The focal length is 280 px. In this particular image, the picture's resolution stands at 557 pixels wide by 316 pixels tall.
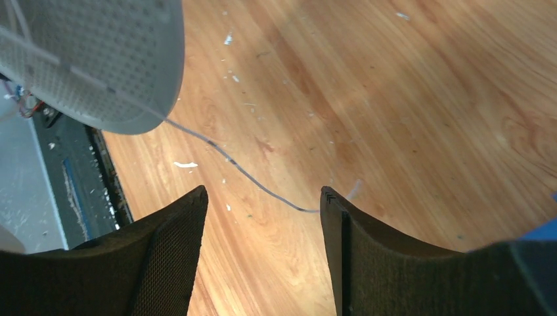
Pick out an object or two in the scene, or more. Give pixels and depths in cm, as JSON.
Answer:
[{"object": "wooden bench", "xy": [407, 99], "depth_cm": 20.3}]

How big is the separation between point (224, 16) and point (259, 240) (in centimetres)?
22.4

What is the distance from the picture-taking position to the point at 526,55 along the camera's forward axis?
17.2 cm

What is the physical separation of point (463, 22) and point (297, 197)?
0.571 ft

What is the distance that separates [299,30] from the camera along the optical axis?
0.245 metres

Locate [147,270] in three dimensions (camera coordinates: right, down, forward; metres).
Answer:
(-0.036, 0.032, 0.079)

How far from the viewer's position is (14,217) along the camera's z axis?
19.66 inches

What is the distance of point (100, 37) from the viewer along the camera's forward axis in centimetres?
10.4

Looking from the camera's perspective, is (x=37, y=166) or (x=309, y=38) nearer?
(x=309, y=38)

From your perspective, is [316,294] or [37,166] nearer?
[316,294]

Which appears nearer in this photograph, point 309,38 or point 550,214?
point 550,214

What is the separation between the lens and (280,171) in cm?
25.1

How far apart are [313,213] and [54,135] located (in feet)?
1.426

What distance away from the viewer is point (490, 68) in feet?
0.591

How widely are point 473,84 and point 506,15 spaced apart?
45 millimetres

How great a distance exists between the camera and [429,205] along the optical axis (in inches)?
7.69

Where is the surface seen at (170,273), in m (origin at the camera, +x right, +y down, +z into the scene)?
(-0.036, 0.040, 0.096)

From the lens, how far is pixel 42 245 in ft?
1.471
